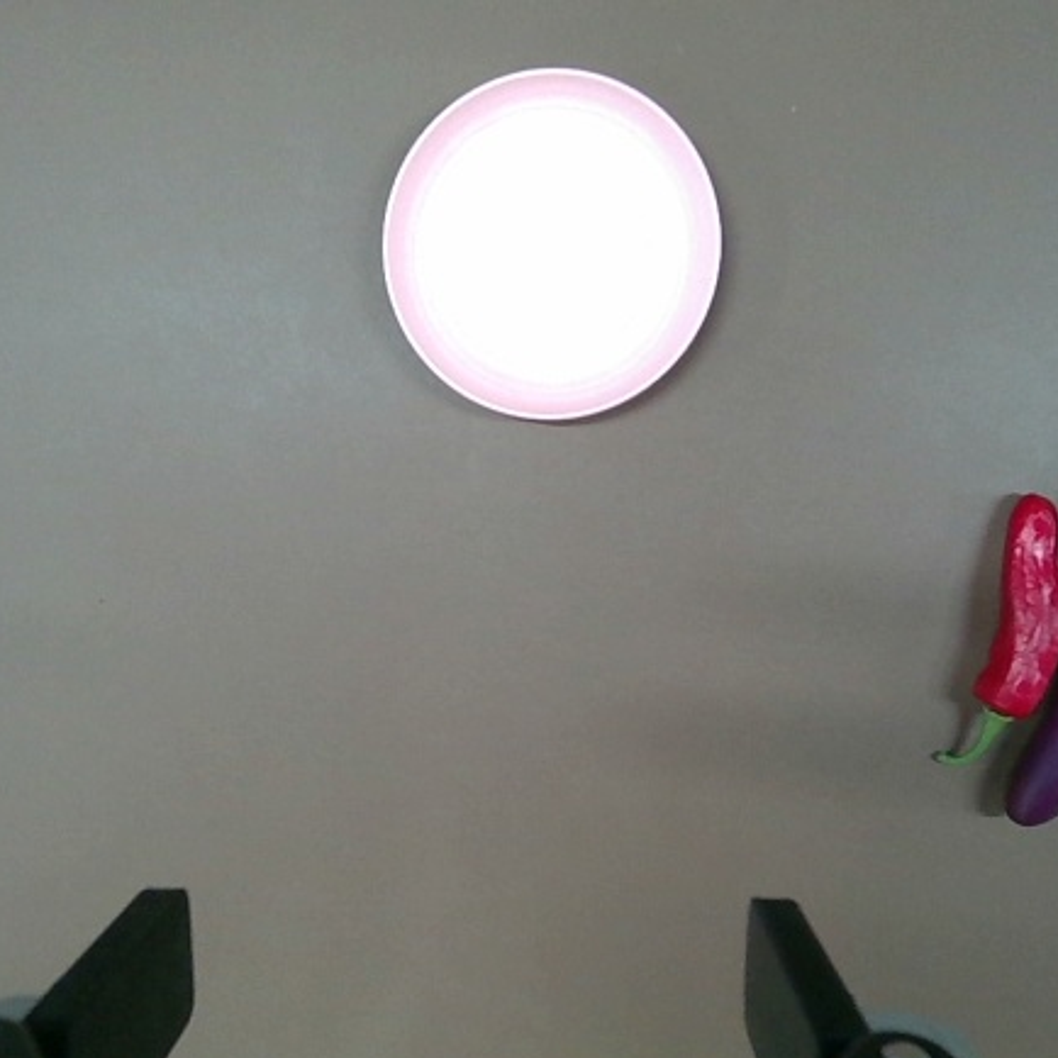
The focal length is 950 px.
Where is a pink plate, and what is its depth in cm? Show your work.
Pixel: (552, 249)
Edge pixels: (552, 69), (552, 418)
Span in the image = 418 - 69 = 349 px
Actual span ≈ 19.7 cm
Depth = focal length × actual span / span in the image = 950 × 19.7 / 349 = 53.6 cm
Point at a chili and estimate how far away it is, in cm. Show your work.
Pixel: (1034, 615)
Edge pixels: (983, 752), (1057, 515)
Span in the image = √((1057 - 983)² + (752 - 515)²) = 248 px
Actual span ≈ 15.4 cm
Depth = focal length × actual span / span in the image = 950 × 15.4 / 248 = 59.0 cm
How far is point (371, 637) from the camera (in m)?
0.619
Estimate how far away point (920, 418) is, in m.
0.580
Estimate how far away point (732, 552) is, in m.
0.598
